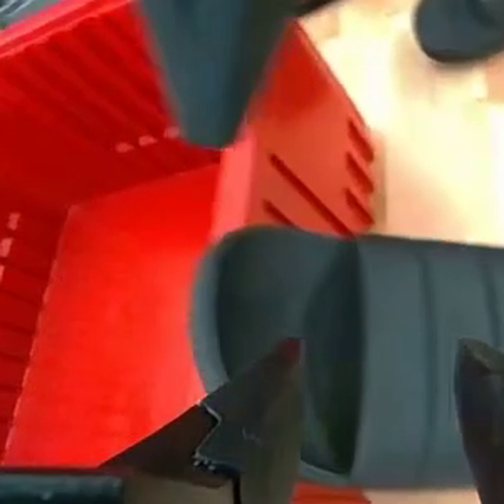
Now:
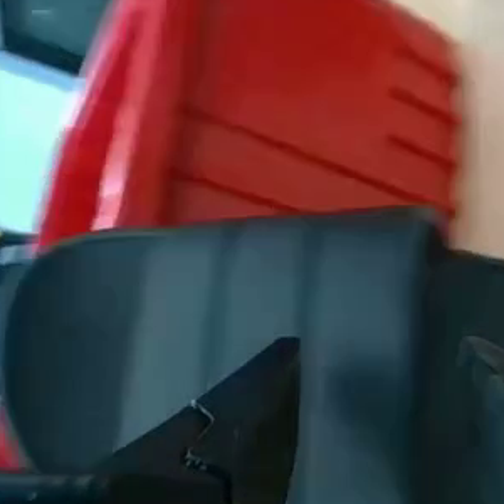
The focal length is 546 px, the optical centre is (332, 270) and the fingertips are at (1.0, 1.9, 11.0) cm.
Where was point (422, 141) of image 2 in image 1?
[360, 199]
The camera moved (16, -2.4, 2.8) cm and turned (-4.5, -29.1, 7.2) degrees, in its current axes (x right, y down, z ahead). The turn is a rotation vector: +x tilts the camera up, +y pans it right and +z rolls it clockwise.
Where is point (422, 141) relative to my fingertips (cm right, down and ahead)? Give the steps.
In image 1: (360, 199)
Lens distortion: small
Corrected for the turn = (360, 199) rotated by (4.5, 29.1, -7.2) degrees = (661, 114)
Shift in x = 661 − 422 = 239 px
Pixels from centre = 661 − 332 = 329 px
Depth = (focal length × move right − pixels from centre × move ahead) / shift = (546 × 16 − 329 × 2.8) / 239 = (8736 − 921.2) / 239 = 7814.8 / 239 = 32.7 cm
Right of the camera = (x − centre x) × depth / focal length = (422 − 332) × 32.7 / 546 = 5.4 cm
Down from the camera = (y − centre y) × depth / focal length = (141 − 270) × 32.7 / 546 = -7.7 cm
From the fingertips = (right, down, depth) − fingertips = (5.4, -7.7, 32.7) − (1.0, 1.9, 11.0) = (4.4, -9.6, 21.7) cm
Would closing now pinch that exact spot? no
